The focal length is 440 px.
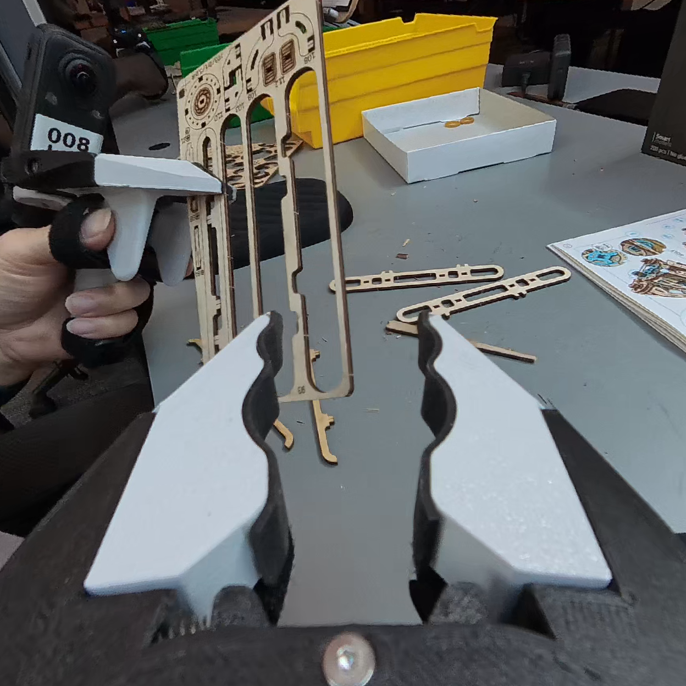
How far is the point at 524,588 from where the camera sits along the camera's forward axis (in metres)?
0.060

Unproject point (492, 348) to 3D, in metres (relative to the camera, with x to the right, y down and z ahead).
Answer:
(0.092, 0.003, 0.265)

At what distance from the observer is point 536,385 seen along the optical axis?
24.3 cm

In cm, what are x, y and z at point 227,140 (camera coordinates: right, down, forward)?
(-18.4, -32.8, 73.4)

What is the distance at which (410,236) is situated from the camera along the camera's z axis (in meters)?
0.389

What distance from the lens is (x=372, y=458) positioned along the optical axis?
0.223 m

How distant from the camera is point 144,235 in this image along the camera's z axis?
22.5cm

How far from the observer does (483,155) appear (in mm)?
472

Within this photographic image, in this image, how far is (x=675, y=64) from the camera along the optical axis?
1.288 ft

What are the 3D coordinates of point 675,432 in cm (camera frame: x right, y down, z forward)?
(16.2, 4.4, 20.7)

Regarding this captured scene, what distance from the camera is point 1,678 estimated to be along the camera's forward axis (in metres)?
0.053

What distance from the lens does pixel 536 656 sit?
49 mm

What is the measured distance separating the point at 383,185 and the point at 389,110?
174 millimetres

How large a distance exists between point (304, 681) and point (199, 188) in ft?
0.655

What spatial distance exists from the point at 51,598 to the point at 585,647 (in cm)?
7.0
